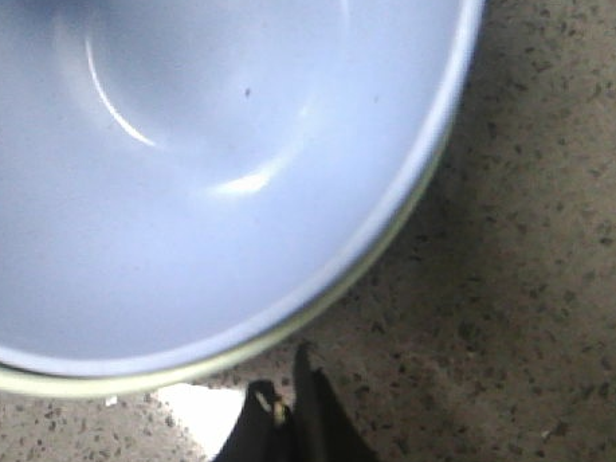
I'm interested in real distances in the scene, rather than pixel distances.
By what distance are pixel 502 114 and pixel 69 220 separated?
0.357 feet

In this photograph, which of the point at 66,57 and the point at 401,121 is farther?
the point at 66,57

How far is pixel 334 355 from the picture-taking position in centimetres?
16.1

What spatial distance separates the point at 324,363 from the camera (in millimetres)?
161

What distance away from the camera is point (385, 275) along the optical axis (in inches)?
6.47

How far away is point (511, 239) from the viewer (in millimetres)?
164

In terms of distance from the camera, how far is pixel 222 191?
15.5 cm

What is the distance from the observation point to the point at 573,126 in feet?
0.556

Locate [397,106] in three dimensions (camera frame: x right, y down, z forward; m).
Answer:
(0.016, -0.022, 0.121)

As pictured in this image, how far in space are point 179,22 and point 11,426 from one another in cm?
10.9

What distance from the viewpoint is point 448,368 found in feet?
0.517

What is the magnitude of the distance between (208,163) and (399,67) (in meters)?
0.055

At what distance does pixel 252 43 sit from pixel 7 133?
6.1 cm

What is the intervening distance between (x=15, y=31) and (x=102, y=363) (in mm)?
90

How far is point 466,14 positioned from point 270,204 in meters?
0.061

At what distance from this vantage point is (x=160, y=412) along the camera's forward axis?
161 mm

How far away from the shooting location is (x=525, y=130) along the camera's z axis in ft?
0.558

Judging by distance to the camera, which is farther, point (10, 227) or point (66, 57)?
point (66, 57)

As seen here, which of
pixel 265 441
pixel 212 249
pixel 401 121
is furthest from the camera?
pixel 212 249

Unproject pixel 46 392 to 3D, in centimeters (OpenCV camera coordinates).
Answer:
(-4.5, 2.8, 11.1)

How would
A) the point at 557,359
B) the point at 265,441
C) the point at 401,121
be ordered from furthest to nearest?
the point at 557,359 > the point at 401,121 > the point at 265,441

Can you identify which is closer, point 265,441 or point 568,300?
point 265,441

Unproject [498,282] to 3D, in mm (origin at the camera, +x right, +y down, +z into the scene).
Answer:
(46, 12, 162)
